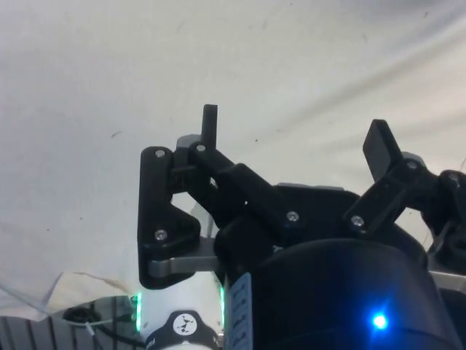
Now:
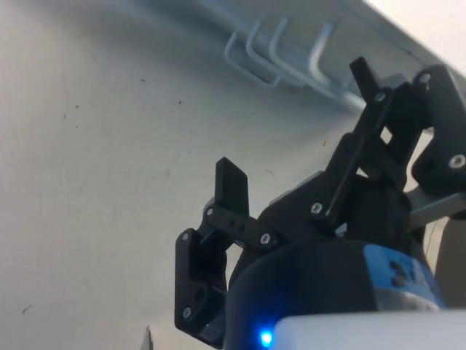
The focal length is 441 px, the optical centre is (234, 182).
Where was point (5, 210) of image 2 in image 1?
[105, 39]
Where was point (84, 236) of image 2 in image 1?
[175, 76]
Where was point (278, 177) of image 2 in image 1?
[370, 42]
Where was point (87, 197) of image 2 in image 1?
[183, 38]
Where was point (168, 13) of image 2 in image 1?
out of view
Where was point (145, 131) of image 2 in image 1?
out of view
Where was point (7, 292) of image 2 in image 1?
[100, 117]
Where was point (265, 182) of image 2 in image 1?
[356, 46]
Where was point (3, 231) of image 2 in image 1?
[101, 60]
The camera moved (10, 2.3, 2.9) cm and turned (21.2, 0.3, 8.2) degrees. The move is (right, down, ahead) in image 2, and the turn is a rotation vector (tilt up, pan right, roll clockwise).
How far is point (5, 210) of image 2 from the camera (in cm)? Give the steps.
Match in image 1: (105, 39)
Lens distortion: small
Corrected for the turn = (105, 39) rotated by (-21.2, -0.3, -8.2) degrees = (101, 225)
Disparity in x = 101 - 5 = 96 px
Pixels from centre = 101 - 234 = -133 px
Depth = (focal length * move right - pixels from centre * move ahead) / disparity = (441 * 10 - (-133) * 2.9) / 96 = (4410 - (-385.7)) / 96 = 4795.7 / 96 = 50.0 cm
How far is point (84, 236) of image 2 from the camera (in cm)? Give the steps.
Match in image 1: (175, 76)
Lens distortion: small
Corrected for the turn = (175, 76) rotated by (-21.2, -0.3, -8.2) degrees = (171, 250)
Disparity in x = 171 - 84 = 87 px
Pixels from centre = 171 - 234 = -63 px
Depth = (focal length * move right - pixels from centre * move ahead) / disparity = (441 * 10 - (-63) * 2.9) / 87 = (4410 - (-182.7)) / 87 = 4592.7 / 87 = 52.8 cm
